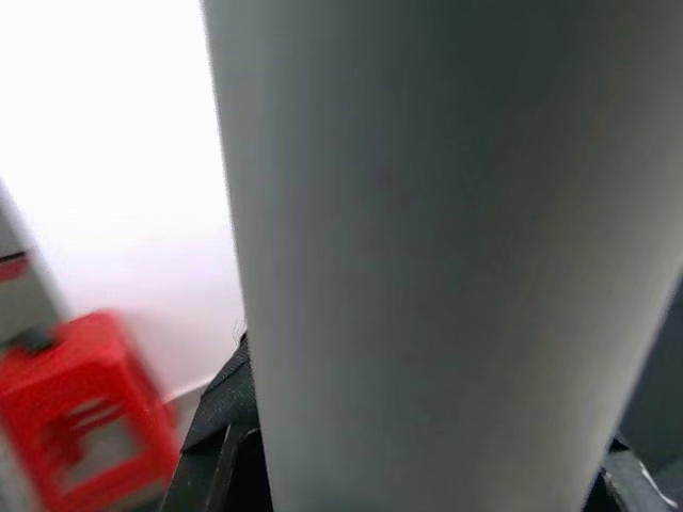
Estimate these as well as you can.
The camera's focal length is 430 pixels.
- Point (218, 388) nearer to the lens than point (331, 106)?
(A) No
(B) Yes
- (A)
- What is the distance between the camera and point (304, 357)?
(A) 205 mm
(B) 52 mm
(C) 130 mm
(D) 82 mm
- (B)
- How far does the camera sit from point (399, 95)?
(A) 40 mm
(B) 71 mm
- (A)
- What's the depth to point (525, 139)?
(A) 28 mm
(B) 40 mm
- (B)
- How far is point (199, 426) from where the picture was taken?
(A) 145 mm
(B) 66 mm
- (B)
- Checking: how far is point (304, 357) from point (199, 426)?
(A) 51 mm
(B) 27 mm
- (B)
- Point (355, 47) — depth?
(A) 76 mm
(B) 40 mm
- (B)
